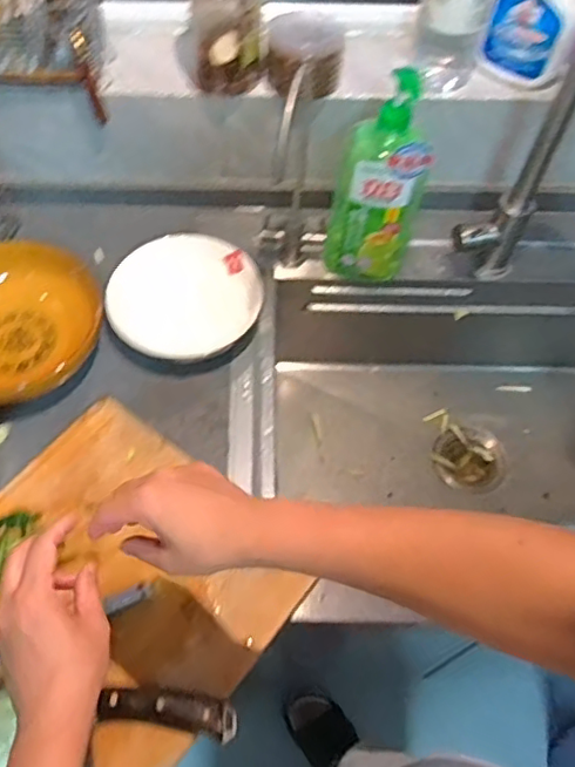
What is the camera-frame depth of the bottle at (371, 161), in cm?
82.9
